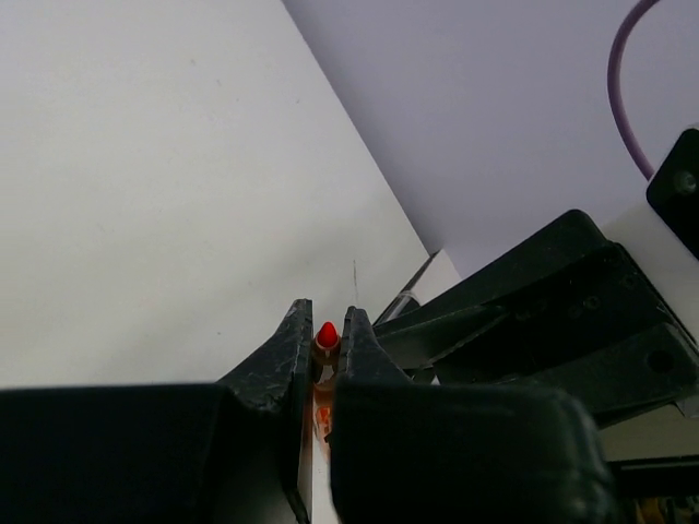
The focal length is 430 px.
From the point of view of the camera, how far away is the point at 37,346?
0.962 ft

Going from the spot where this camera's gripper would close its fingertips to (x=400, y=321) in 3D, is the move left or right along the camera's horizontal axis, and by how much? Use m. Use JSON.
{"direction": "right", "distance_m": 0.026}

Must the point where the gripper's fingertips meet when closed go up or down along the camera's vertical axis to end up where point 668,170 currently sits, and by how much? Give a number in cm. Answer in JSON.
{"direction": "up", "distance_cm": 5.1}

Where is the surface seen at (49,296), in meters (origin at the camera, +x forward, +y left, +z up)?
(0.310, 0.219, -0.022)

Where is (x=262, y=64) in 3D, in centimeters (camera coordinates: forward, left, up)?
(62.2, 12.7, 29.3)

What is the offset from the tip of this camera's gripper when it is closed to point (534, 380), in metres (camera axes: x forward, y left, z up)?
(0.004, -0.073, -0.025)

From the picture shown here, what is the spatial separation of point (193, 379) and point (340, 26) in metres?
0.659

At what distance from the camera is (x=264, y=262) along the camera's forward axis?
18.96 inches

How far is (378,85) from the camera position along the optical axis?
763 millimetres

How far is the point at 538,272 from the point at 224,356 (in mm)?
312

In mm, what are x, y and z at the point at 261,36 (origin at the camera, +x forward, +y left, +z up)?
(648, 134, 349)

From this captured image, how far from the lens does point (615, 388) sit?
141 mm

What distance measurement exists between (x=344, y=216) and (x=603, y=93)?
0.417 m

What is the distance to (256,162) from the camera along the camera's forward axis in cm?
53.3

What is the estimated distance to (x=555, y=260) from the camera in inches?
6.61

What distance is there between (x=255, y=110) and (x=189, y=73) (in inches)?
3.71

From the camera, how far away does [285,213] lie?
1.770 ft

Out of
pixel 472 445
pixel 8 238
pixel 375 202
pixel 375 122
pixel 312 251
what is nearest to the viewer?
pixel 472 445

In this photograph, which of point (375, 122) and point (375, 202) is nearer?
point (375, 202)

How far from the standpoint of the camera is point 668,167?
0.506ft

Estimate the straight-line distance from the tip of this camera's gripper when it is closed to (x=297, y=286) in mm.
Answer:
362

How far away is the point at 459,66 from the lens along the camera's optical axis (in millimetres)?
691

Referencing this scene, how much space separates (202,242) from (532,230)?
557mm

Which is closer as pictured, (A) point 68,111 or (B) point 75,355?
(B) point 75,355

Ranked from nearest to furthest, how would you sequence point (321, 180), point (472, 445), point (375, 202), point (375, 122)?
point (472, 445) → point (321, 180) → point (375, 202) → point (375, 122)

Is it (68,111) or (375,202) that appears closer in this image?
(68,111)

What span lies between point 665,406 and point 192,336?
1.133ft
